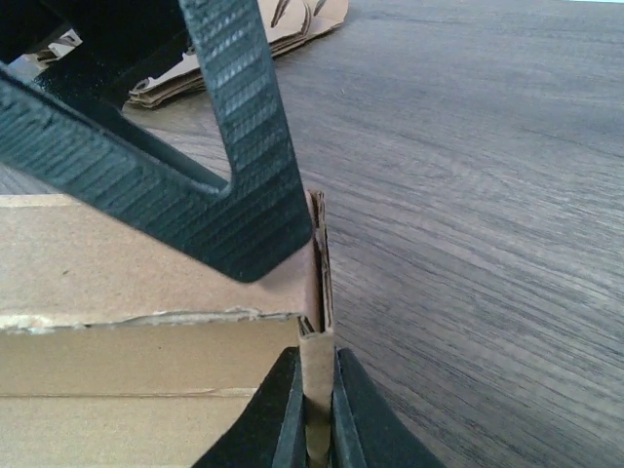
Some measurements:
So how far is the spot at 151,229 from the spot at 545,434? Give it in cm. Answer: ~14.9 centimeters
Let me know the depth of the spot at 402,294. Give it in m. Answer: ~0.180 meters
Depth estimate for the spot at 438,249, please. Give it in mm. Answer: ~195 millimeters
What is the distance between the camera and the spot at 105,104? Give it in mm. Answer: ~107 millimeters
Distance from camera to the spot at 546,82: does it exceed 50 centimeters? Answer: no
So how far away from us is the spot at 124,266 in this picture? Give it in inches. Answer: ~2.9 inches
